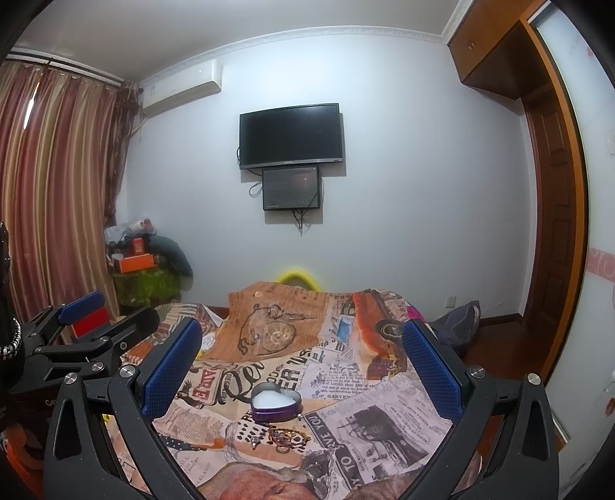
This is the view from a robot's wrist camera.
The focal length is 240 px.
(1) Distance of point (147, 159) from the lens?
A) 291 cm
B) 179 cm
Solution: B
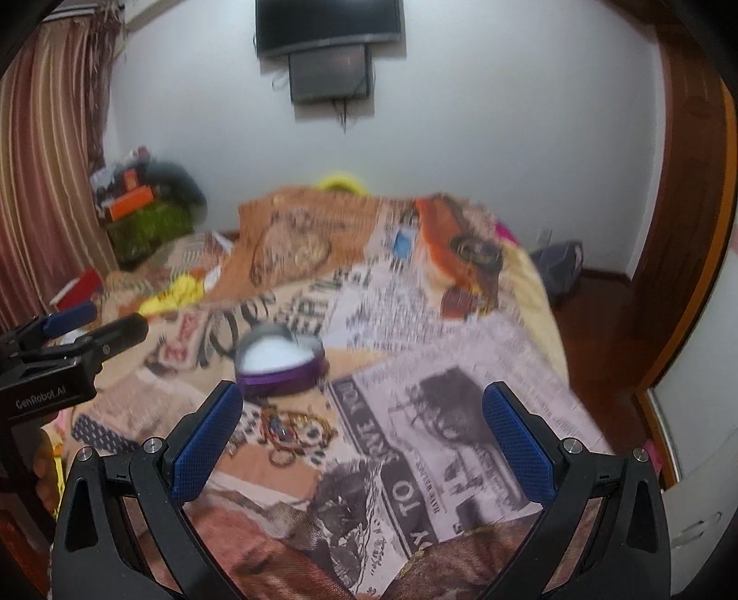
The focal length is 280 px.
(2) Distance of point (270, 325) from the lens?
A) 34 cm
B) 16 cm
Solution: A
